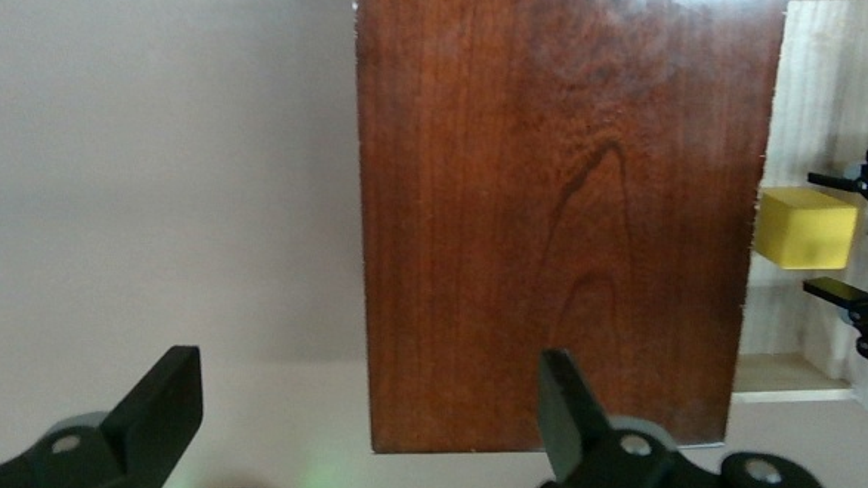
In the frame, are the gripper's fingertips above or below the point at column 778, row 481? The gripper's fingertips appear above the point at column 778, row 481 in the frame.
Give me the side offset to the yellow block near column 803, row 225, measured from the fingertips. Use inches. It's 11.7 in right.
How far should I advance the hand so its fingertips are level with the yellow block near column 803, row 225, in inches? About 9.7 in along the axis.
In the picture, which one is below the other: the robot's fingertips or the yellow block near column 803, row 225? The robot's fingertips appear below the yellow block near column 803, row 225 in the picture.
